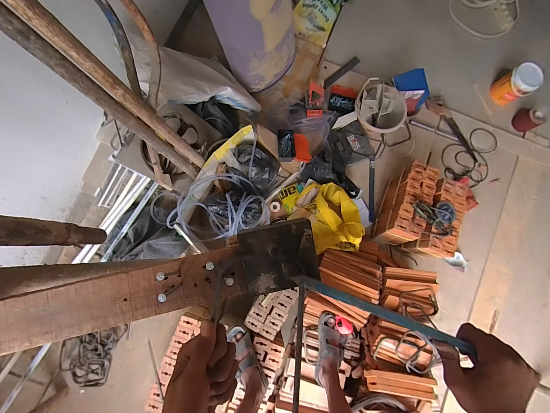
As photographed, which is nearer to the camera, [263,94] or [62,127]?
[62,127]

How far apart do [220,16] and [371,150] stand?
920 millimetres

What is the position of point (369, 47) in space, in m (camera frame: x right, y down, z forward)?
(0.570, -0.953, 1.497)

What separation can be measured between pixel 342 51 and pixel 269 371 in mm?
1702

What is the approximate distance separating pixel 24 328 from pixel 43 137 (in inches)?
36.86

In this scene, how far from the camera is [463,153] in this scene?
1.382 m

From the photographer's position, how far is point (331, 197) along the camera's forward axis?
1.195 meters

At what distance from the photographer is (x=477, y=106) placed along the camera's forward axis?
146.9 centimetres

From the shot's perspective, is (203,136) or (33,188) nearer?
(33,188)

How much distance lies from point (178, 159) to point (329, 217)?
691mm

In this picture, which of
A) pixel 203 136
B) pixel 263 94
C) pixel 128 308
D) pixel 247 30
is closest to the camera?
pixel 128 308

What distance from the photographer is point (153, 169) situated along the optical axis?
1084 millimetres

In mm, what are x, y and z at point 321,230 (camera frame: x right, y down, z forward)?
(215, 111, 1162)

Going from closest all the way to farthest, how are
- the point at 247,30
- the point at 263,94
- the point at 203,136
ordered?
1. the point at 247,30
2. the point at 203,136
3. the point at 263,94

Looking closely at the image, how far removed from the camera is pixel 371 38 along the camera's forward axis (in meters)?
1.480

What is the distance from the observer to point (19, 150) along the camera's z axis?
0.850m

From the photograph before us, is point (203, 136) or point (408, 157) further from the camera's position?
point (408, 157)

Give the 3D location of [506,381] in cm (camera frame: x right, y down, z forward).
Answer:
(27.3, 20.6, 29.4)

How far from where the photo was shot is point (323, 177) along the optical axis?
4.059 ft

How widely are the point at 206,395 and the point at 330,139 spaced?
122.2cm

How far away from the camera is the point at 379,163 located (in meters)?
1.379

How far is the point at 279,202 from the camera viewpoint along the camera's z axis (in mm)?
1264

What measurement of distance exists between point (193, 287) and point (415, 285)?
1.004 m
